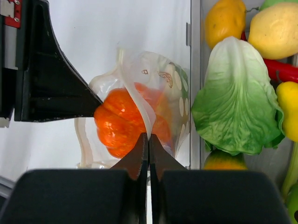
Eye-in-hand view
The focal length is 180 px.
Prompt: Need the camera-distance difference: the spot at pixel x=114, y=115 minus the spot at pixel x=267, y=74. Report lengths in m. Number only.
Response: -0.075

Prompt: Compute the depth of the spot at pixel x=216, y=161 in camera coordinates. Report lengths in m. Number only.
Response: 0.262

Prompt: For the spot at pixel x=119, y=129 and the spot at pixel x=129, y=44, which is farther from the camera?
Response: spot at pixel x=129, y=44

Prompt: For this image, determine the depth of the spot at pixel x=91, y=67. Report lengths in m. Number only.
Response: 0.423

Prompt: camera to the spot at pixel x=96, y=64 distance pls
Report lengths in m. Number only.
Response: 0.420

